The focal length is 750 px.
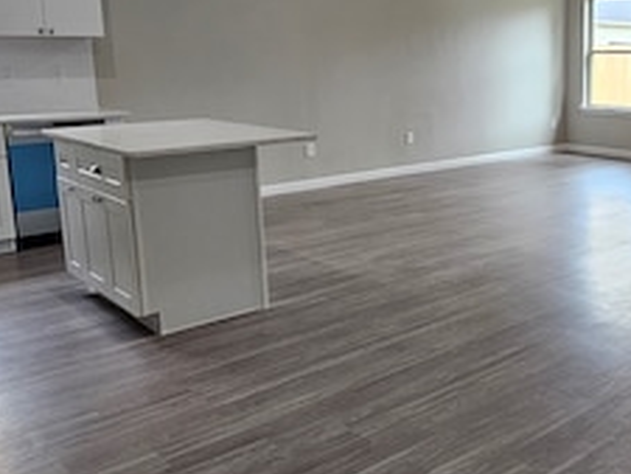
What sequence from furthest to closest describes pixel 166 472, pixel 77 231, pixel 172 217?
pixel 77 231, pixel 172 217, pixel 166 472

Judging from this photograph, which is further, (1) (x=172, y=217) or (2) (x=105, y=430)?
(1) (x=172, y=217)

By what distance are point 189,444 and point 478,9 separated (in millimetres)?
6716

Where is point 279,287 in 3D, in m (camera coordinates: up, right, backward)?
(-0.27, -0.15, -4.45)

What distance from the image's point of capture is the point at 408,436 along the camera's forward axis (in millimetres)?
2649

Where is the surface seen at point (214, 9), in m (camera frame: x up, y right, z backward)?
(1.95, -0.78, -6.74)

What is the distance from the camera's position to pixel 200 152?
3.72 metres

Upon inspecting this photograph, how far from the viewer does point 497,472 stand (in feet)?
7.71

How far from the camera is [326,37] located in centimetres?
735

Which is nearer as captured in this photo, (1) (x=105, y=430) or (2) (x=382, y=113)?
(1) (x=105, y=430)

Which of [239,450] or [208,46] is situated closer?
[239,450]

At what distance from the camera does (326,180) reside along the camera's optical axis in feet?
24.9

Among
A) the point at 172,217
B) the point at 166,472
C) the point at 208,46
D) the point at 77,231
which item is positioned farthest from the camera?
the point at 208,46

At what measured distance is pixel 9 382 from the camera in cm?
349

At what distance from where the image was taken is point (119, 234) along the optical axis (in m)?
3.92

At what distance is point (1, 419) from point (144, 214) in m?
1.01

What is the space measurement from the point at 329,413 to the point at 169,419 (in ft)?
1.86

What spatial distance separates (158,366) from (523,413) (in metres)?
1.60

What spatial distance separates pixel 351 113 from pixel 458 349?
4.68 metres

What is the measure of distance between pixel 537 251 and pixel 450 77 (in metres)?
3.95

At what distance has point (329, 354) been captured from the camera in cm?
342

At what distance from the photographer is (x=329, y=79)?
7.45m

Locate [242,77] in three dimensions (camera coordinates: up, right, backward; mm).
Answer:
(1428, -571, -6987)
